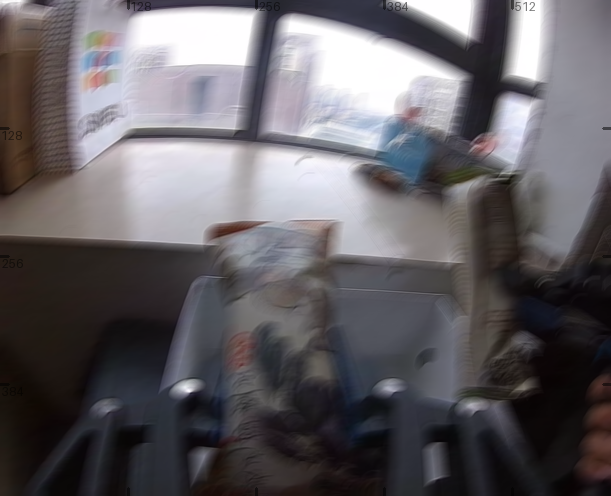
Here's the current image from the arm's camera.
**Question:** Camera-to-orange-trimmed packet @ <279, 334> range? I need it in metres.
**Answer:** 0.092

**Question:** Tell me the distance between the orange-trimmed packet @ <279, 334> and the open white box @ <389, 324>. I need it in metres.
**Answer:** 0.262

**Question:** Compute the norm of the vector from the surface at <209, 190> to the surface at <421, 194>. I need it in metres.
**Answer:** 0.494

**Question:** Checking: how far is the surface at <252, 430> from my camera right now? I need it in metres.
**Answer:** 0.071

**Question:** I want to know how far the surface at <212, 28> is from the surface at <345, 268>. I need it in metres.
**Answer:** 0.742

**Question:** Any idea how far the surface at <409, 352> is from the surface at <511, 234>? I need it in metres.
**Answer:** 0.246

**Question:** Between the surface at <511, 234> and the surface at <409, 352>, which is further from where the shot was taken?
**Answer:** surface at <409, 352>

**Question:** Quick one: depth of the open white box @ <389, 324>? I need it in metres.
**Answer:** 0.320

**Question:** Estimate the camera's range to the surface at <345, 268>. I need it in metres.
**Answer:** 0.339

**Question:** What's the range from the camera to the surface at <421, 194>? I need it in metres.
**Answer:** 0.644

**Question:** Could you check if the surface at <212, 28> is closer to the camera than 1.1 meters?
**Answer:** yep

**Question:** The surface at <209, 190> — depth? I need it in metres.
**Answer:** 0.419

